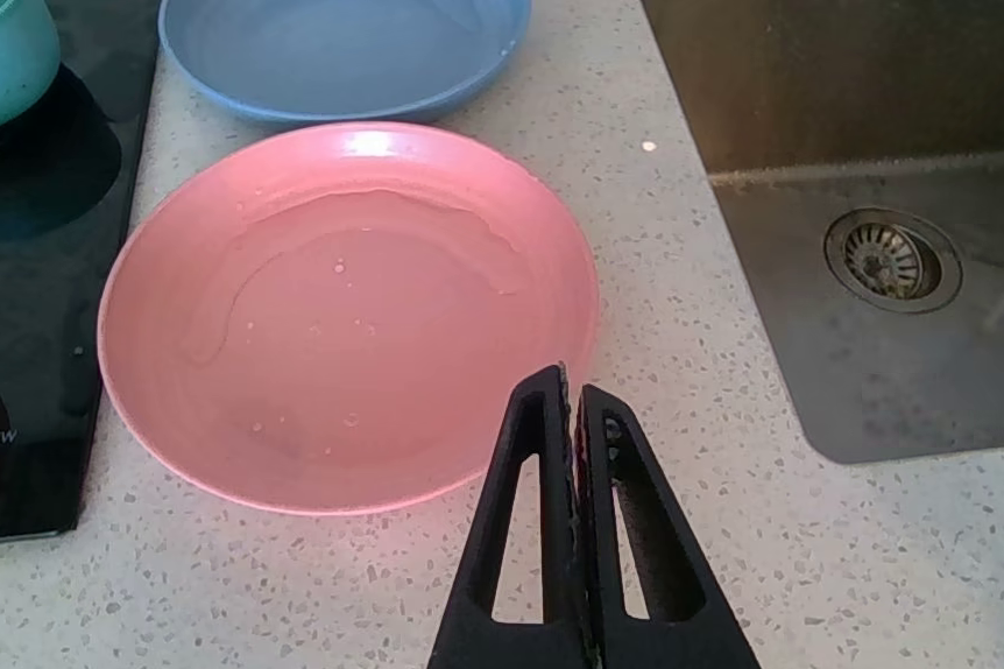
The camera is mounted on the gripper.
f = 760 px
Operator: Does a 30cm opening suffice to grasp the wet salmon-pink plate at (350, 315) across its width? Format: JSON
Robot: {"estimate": true}
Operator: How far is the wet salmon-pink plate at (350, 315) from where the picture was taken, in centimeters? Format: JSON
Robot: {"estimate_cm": 33.2}
